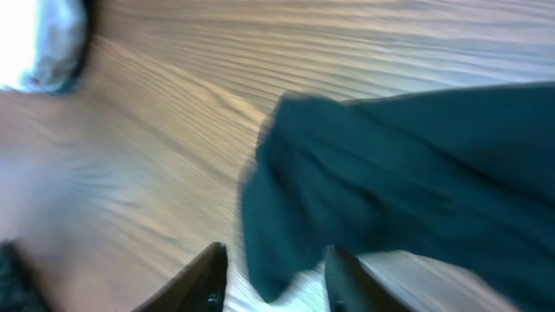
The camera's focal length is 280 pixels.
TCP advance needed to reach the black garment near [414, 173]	4 inches
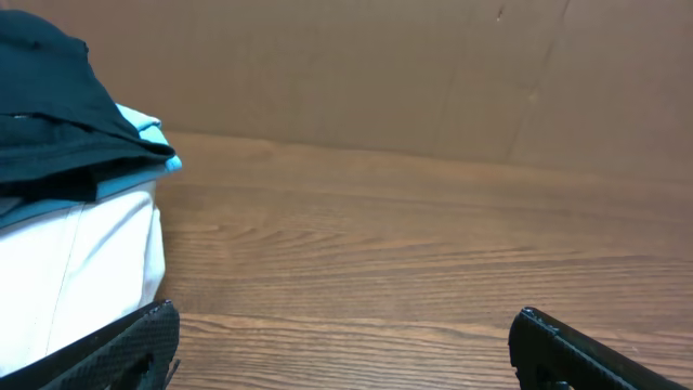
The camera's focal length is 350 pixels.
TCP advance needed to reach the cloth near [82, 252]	4 inches
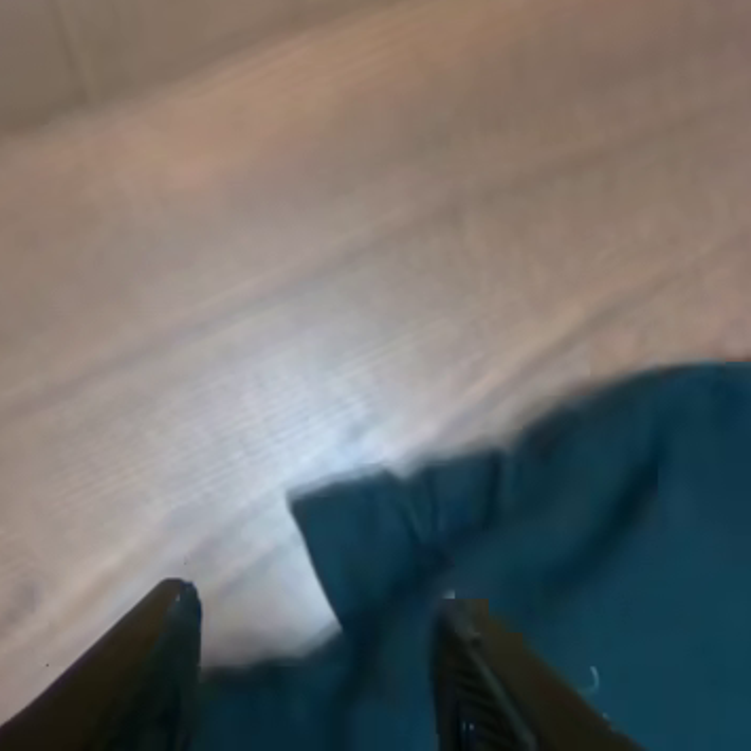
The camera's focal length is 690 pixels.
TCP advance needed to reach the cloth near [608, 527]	8 inches
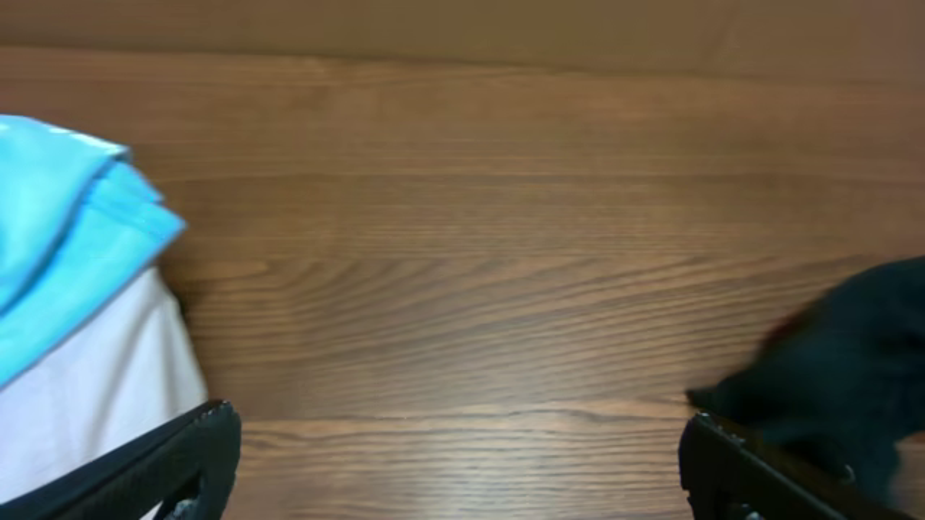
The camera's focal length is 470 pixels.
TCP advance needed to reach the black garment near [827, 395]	7 inches
